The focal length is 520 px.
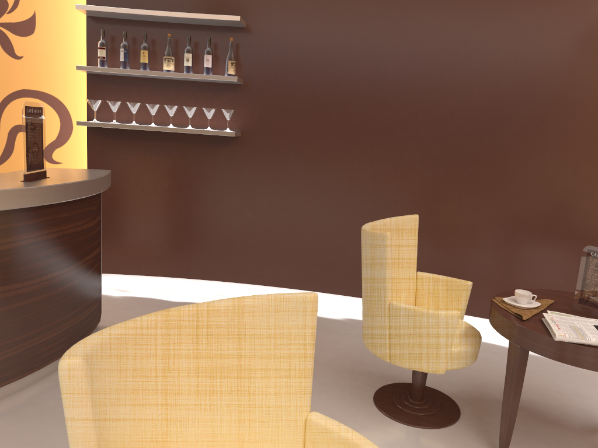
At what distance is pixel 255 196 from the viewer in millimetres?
4400

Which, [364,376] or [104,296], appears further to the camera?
[104,296]

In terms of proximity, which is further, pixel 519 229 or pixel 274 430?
pixel 519 229

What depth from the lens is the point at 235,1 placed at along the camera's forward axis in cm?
414

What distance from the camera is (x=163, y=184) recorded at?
4425 mm

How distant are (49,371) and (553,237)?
3.48 m

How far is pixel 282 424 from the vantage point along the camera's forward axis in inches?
58.4

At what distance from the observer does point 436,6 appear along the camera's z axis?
3.86 meters

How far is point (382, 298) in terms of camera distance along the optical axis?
2.55m

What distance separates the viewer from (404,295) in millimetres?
3090

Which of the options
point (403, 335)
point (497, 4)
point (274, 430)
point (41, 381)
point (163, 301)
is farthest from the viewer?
point (163, 301)

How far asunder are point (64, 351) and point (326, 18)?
303cm

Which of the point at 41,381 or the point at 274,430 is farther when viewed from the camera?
the point at 41,381

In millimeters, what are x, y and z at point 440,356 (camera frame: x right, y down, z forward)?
(676, 637, 2484)

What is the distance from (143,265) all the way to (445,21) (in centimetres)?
317

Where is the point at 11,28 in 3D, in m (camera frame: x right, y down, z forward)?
(-2.61, -1.78, 4.72)

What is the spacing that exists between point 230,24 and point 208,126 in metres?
0.83

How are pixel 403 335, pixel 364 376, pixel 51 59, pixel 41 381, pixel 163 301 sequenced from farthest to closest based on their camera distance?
pixel 51 59 > pixel 163 301 > pixel 364 376 > pixel 41 381 > pixel 403 335

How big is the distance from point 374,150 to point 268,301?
289 cm

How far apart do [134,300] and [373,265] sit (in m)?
2.43

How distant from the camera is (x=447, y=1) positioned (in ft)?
12.6

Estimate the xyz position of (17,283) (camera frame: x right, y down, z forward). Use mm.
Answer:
(-1418, 299, 2611)

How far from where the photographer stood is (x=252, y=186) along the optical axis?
4.39 m
